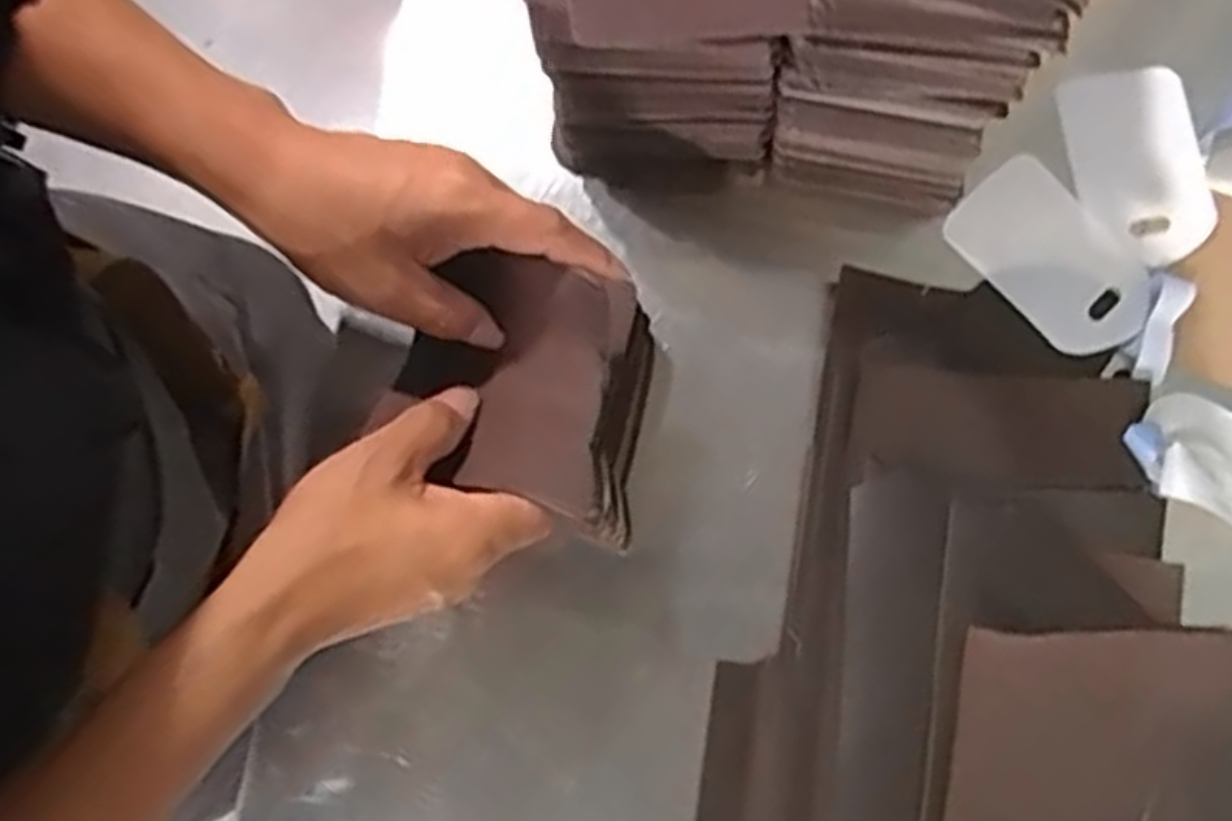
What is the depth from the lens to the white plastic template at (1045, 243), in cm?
59.0
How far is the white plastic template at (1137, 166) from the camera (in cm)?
60.7
